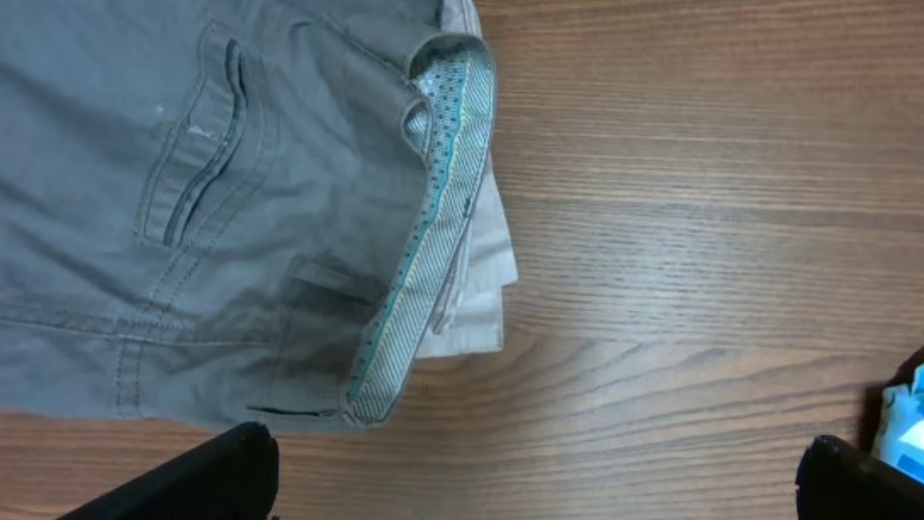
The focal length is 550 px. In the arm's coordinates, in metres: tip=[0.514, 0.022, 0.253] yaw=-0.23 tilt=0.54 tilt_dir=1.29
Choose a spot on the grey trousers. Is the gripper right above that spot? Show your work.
Grey trousers: pixel (247, 104)
Going straight down, the gripper lands at: (526, 346)
Gap right in the picture ≈ -0.146 m
Gap up in the picture ≈ 0.126 m
Picture right, in the arm's axes = (cos(yaw), sin(yaw)) = (cos(-0.23), sin(-0.23)) = (0.974, -0.228)
Picture up, in the arm's axes = (-sin(yaw), cos(yaw)) = (0.228, 0.974)
Move = gap right × picture right + gap up × picture up = -0.146 × (0.974, -0.228) + 0.126 × (0.228, 0.974) = (-0.113, 0.156) m
Target = tip + move = (0.514, 0.022) + (-0.113, 0.156) = (0.401, 0.178) m
Distance to move = √((-0.113)² + 0.156²) = 0.193 m
Lined up (within 0.02 m)? 0.193 ≥ 0.02, so no
